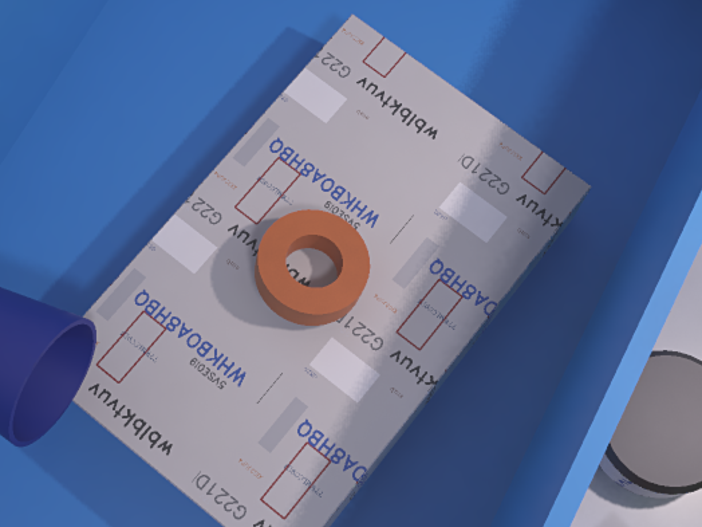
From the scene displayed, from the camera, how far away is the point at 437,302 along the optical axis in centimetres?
60.1

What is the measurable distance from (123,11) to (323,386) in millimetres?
306

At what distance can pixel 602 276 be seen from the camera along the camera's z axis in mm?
664

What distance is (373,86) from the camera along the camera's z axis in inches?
25.24

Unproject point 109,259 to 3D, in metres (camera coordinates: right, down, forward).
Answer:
(-0.153, -0.002, 0.669)

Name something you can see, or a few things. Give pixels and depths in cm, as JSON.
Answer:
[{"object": "box", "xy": [359, 376], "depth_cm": 58.9}]

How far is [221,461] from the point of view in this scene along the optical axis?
1.886ft

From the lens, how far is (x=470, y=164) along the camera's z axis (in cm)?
62.6

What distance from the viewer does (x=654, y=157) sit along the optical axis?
688 mm

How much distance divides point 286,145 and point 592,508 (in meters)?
0.285

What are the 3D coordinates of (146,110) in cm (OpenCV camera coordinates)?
(-13.4, -10.0, 69.9)

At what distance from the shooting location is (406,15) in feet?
2.360

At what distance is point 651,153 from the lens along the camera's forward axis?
68.9 centimetres
